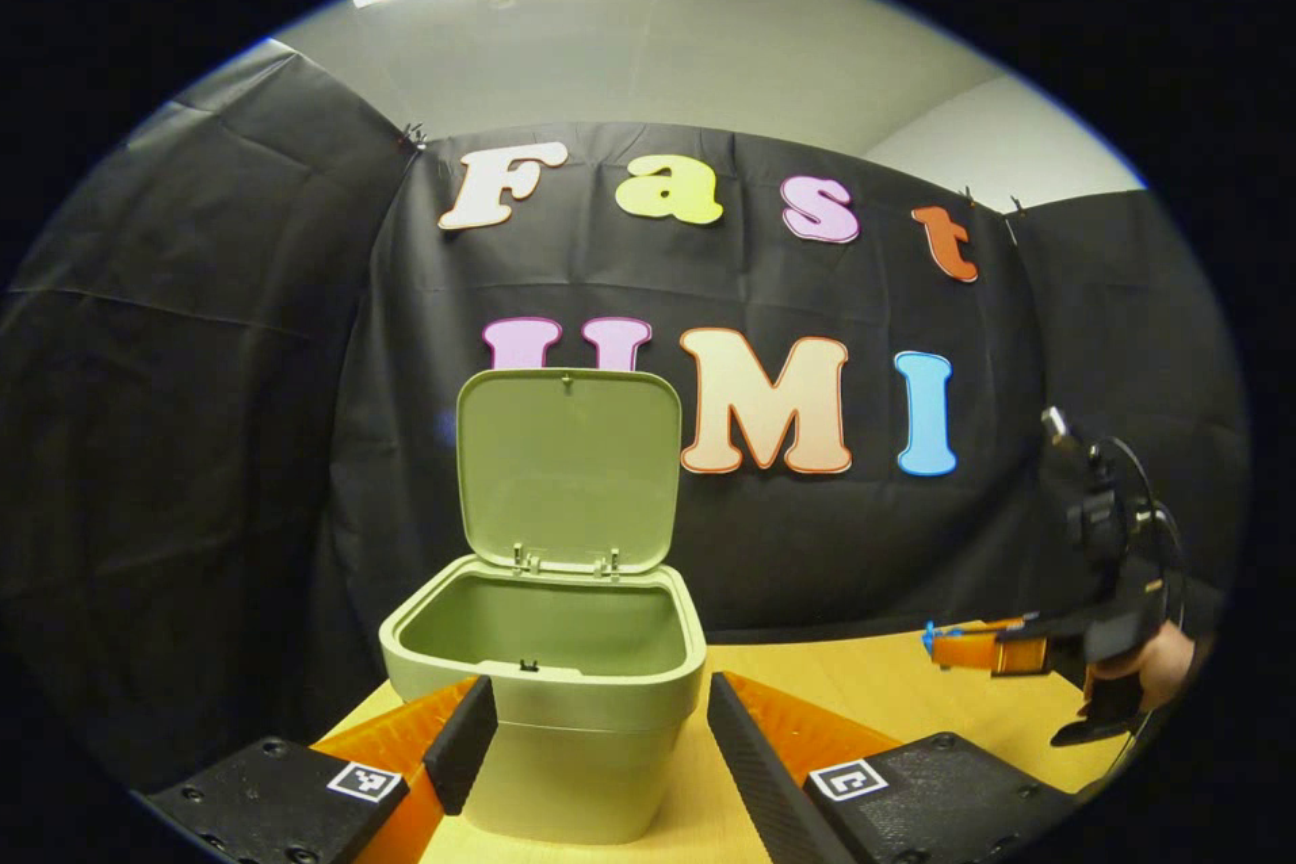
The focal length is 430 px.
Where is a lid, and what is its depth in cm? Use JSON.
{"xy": [568, 429], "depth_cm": 33.5}
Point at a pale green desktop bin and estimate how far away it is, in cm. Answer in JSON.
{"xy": [561, 615], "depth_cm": 37.0}
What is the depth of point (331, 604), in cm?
74.0
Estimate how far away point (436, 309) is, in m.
0.734
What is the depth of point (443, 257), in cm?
72.3
